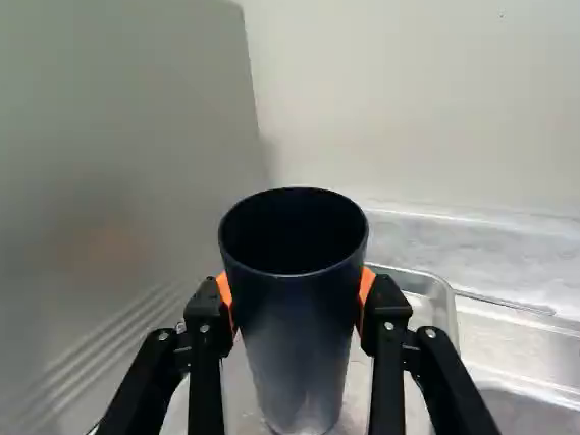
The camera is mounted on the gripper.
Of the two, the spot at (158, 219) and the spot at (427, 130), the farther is the spot at (427, 130).
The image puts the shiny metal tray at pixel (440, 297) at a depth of 26.8 centimeters.
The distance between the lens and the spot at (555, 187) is 24.9 centimeters.
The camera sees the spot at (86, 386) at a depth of 16.6 centimeters.
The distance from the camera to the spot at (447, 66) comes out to 25.1 centimeters.
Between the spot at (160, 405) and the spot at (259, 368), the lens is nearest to the spot at (160, 405).
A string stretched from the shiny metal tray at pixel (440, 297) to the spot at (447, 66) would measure 24.9 centimeters.
